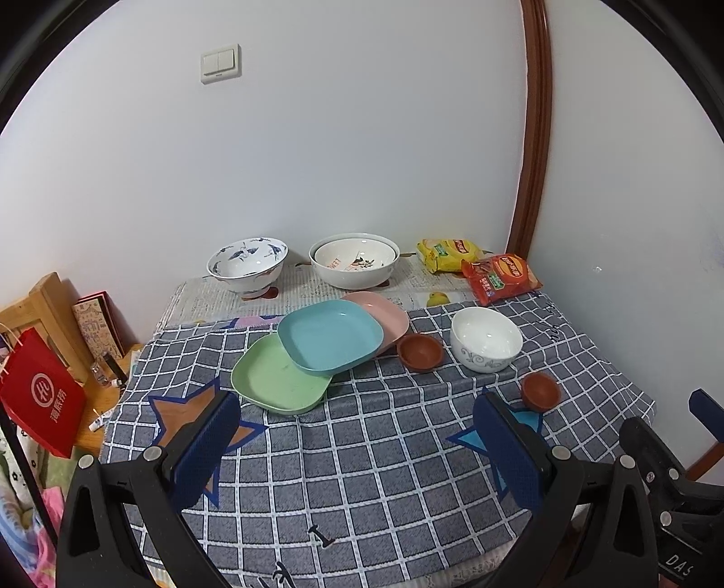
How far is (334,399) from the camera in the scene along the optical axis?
0.362m

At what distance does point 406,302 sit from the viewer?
54.9 centimetres

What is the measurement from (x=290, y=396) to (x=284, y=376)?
4.0cm

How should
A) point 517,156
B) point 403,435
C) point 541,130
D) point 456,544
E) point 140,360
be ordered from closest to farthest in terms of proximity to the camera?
1. point 456,544
2. point 403,435
3. point 140,360
4. point 541,130
5. point 517,156

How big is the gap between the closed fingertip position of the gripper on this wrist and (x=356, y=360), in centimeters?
22.7

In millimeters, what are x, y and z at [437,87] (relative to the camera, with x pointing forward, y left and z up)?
(483, -193, 549)

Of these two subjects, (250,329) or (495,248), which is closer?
(250,329)

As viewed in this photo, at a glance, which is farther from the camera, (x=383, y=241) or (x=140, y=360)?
(x=383, y=241)

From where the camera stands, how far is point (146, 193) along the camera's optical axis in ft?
1.595

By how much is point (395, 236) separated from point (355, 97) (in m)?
0.375

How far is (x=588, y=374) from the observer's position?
1.245ft

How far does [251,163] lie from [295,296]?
325 millimetres

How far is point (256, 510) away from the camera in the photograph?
0.244 metres

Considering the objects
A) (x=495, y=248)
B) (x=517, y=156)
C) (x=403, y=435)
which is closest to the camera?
(x=403, y=435)

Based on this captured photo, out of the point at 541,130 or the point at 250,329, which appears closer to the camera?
the point at 250,329

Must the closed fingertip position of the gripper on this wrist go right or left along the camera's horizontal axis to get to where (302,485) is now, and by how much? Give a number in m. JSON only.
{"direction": "left", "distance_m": 0.062}

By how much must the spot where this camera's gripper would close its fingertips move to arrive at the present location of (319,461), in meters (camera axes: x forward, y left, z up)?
(0.171, 0.046, -0.142)

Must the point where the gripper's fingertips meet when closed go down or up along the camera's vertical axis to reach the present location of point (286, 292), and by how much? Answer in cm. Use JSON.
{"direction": "up", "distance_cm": 8.2}

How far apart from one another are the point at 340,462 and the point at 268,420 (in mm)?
107

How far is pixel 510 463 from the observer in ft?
0.241

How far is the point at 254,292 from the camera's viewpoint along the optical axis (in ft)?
1.802

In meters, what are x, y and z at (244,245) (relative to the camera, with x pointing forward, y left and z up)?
(0.615, 0.270, 0.166)

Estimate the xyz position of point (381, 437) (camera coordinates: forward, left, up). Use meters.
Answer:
(0.332, -0.030, -0.156)

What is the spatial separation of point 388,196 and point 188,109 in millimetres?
536

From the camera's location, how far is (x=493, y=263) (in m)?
0.567

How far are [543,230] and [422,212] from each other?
0.382 metres

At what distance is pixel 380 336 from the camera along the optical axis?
1.299 feet
